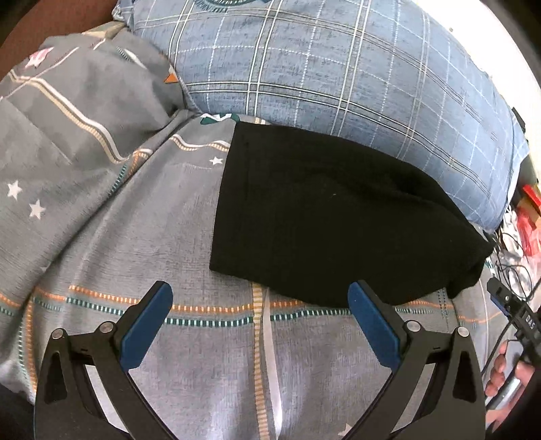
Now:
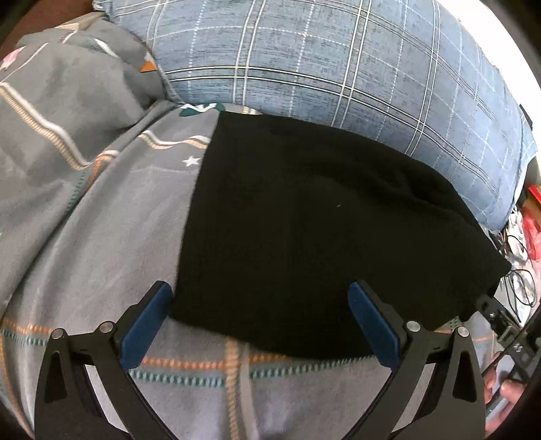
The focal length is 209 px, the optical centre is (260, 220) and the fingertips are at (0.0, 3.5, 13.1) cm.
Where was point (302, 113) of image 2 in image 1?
[305, 124]
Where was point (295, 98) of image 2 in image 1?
[299, 110]
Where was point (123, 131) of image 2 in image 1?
[152, 133]
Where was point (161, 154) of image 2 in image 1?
[189, 154]
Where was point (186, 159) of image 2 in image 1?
[211, 159]
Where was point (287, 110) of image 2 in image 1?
[292, 120]
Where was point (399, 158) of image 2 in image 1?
[392, 162]
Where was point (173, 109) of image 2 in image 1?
[194, 118]
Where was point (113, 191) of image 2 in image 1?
[153, 180]
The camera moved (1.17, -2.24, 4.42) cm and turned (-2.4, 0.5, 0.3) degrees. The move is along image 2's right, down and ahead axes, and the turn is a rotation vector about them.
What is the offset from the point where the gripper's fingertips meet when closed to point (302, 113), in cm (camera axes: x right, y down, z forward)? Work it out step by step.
In image 1: (305, 124)
Lens distortion: too large to triangulate
Estimated depth ≈ 28.2 cm
Right of the camera ≈ 6.3 cm
Down from the camera ≈ -16.2 cm
Offset = (right, down, depth) - fingertips = (6.3, -16.2, 28.2) - (0.0, 3.5, 13.1) = (6.3, -19.7, 15.1) cm
Is that point where the fingertips would close? no
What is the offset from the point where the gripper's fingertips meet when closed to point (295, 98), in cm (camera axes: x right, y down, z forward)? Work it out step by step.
In image 1: (299, 110)
Lens distortion: too large to triangulate
Estimated depth ≈ 26.6 cm
Right of the camera ≈ 5.2 cm
Down from the camera ≈ -18.0 cm
Offset = (right, down, depth) - fingertips = (5.2, -18.0, 26.6) - (0.0, 3.5, 13.1) = (5.2, -21.5, 13.5) cm
Is that point where the fingertips would close? no
